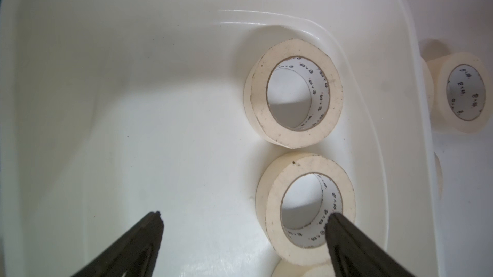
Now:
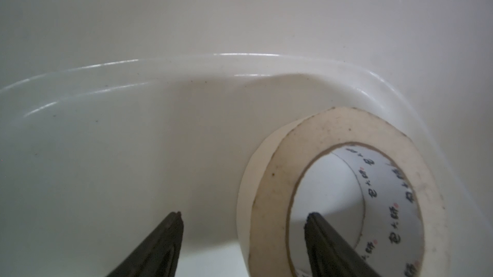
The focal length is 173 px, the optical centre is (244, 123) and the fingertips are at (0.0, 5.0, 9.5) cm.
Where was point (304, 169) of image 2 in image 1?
[276, 65]
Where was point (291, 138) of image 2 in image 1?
[270, 51]
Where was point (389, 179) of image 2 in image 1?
[319, 78]
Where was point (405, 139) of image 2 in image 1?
[327, 57]
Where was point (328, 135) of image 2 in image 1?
[288, 51]
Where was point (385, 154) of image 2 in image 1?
[315, 63]
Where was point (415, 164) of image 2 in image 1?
[330, 69]
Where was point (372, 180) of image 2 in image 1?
[314, 84]
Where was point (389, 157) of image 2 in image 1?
[318, 65]
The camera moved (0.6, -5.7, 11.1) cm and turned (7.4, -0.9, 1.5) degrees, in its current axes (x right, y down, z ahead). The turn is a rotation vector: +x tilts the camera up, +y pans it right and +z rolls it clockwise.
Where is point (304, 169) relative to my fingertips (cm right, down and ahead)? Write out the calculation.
In image 1: (276, 65)
Lens distortion: small, but non-square pixels can throw off triangulation
Depth: about 8.4 cm
Right of the camera = (x - centre x) * depth / focal length = (304 - 244) * 8.4 / 173 = 2.9 cm
Down from the camera = (y - centre y) * depth / focal length = (169 - 123) * 8.4 / 173 = 2.2 cm
From the fingertips = (right, down, depth) - fingertips = (2.9, 2.2, 8.4) - (0.0, 5.0, 9.5) = (2.9, -2.8, -1.1) cm
Is that point where the fingertips would close? no
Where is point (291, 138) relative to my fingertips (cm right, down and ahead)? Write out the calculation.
In image 1: (270, 51)
Lens distortion: small, but non-square pixels can throw off triangulation
Depth: about 8.5 cm
Right of the camera = (x - centre x) * depth / focal length = (291 - 244) * 8.5 / 173 = 2.3 cm
Down from the camera = (y - centre y) * depth / focal length = (138 - 123) * 8.5 / 173 = 0.7 cm
From the fingertips = (right, down, depth) - fingertips = (2.3, 0.7, 8.5) - (0.0, 5.0, 9.5) = (2.3, -4.3, -1.0) cm
Is that point where the fingertips would close? no
